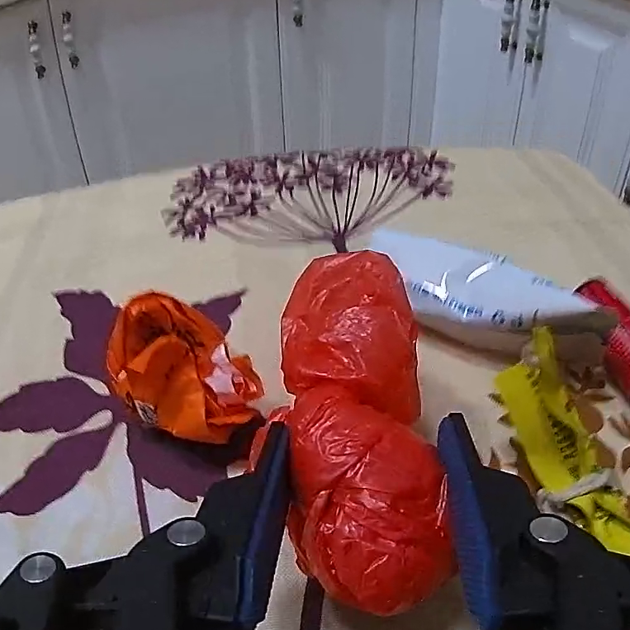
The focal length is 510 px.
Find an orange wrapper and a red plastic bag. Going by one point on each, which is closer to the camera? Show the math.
Orange wrapper: at (172, 368), depth ≈ 14.9 cm
Red plastic bag: at (347, 324), depth ≈ 12.3 cm
Depths: 12.3 < 14.9
Closer: red plastic bag
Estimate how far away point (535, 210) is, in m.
0.27
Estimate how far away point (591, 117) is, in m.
0.65
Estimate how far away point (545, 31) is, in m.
0.68
